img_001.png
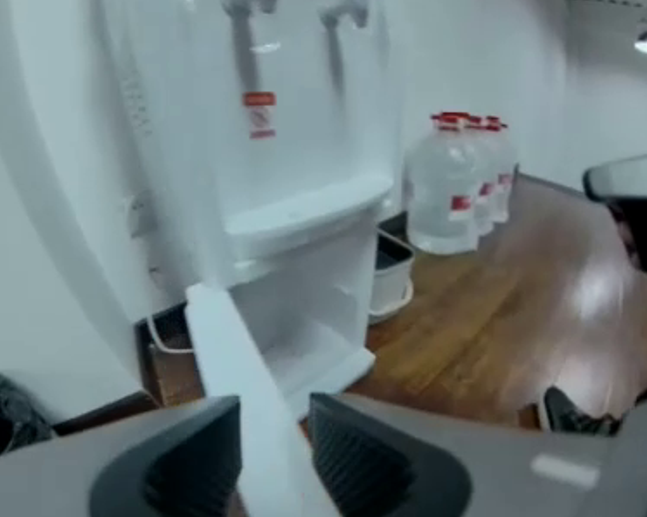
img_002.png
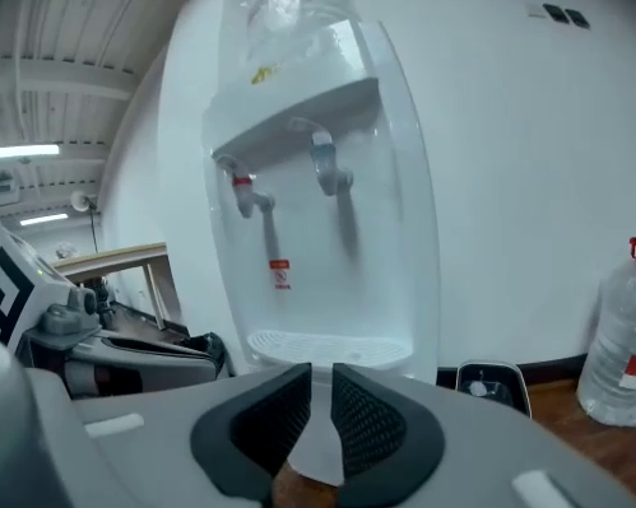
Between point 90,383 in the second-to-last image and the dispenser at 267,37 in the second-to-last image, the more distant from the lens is point 90,383 in the second-to-last image.
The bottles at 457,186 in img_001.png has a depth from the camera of 91 centimeters.
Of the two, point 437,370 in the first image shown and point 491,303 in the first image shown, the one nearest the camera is point 437,370 in the first image shown.
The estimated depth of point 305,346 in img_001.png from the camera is 56 centimeters.
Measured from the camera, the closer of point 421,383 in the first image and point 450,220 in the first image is point 421,383 in the first image.
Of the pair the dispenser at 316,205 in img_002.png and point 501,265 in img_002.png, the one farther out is point 501,265 in img_002.png.
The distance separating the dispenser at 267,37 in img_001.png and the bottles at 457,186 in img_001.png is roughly 88 centimeters.
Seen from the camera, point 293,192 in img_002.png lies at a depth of 24 centimeters.
